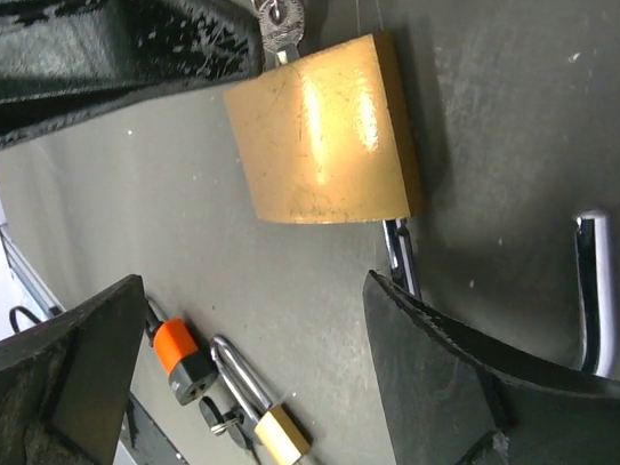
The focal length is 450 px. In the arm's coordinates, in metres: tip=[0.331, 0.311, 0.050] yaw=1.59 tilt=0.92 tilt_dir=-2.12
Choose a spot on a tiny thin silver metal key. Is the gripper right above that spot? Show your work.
Tiny thin silver metal key: pixel (283, 29)
Spot straight below the gripper: (324, 249)
Error right in the picture ≈ -0.019 m
Error up in the picture ≈ 0.076 m
Picture right, in the arm's axes = (cos(yaw), sin(yaw)) = (cos(1.59), sin(1.59)) = (-0.019, 1.000)
Picture up, in the arm's axes = (-sin(yaw), cos(yaw)) = (-1.000, -0.019)
Move = error right * picture right + error up * picture up = -0.019 * (-0.019, 1.000) + 0.076 * (-1.000, -0.019) = (-0.076, -0.020) m
Goal = tip + move = (0.331, 0.311) + (-0.076, -0.020) = (0.255, 0.291) m
Distance to move = sqrt((-0.076)^2 + (-0.020)^2) = 0.079 m
Lined up (within 0.02 m)? 0.079 >= 0.02, so no
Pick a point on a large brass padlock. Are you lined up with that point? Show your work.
Large brass padlock: pixel (321, 121)
Spot straight below the gripper: (324, 249)
Error right in the picture ≈ 0.011 m
Error up in the picture ≈ 0.053 m
Picture right, in the arm's axes = (cos(yaw), sin(yaw)) = (cos(1.59), sin(1.59)) = (-0.019, 1.000)
Picture up, in the arm's axes = (-sin(yaw), cos(yaw)) = (-1.000, -0.019)
Move = error right * picture right + error up * picture up = 0.011 * (-0.019, 1.000) + 0.053 * (-1.000, -0.019) = (-0.053, 0.010) m
Goal = tip + move = (0.331, 0.311) + (-0.053, 0.010) = (0.278, 0.321) m
Distance to move = sqrt((-0.053)^2 + 0.010^2) = 0.054 m
Lined up (within 0.02 m)? 0.054 >= 0.02, so no
